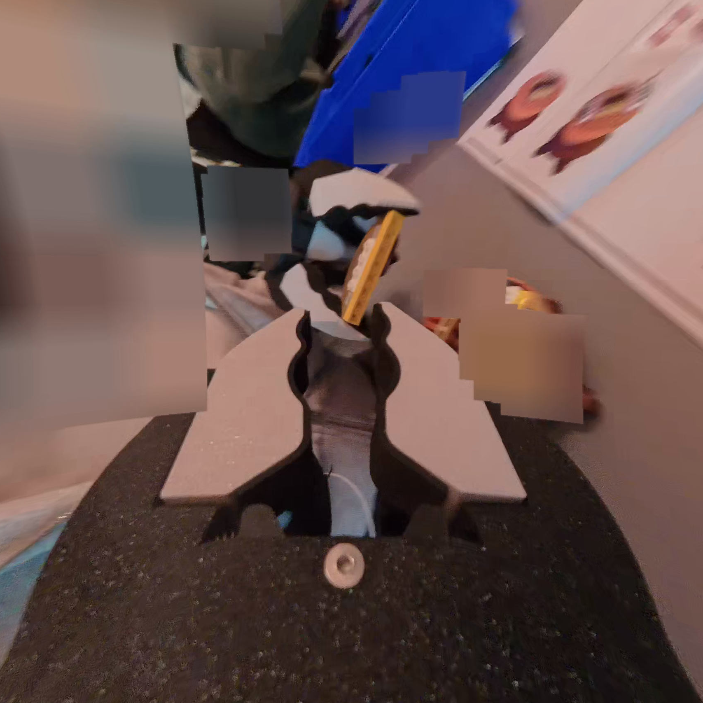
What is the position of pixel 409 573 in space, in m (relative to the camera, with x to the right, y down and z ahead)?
(0.008, 0.032, 0.050)

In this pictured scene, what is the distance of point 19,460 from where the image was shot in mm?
200

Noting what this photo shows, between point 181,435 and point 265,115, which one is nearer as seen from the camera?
point 181,435

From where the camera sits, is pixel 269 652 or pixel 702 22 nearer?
pixel 269 652

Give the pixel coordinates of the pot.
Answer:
(529,300)

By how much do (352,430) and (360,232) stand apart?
16.9cm

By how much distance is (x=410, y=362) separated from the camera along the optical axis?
0.10 m

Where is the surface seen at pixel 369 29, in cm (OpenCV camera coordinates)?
(2.6, -47.9, 46.9)

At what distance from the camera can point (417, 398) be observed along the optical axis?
85 millimetres

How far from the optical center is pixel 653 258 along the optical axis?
6.92 inches

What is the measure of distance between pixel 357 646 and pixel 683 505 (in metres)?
0.17

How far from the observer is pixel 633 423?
16.0cm

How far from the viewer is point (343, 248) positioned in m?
0.26

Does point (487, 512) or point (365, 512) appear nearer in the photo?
point (487, 512)

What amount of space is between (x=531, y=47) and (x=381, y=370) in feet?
1.34

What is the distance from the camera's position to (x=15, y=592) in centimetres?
17.2

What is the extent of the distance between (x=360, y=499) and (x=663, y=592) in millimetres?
191

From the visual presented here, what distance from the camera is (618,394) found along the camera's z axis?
16.8cm
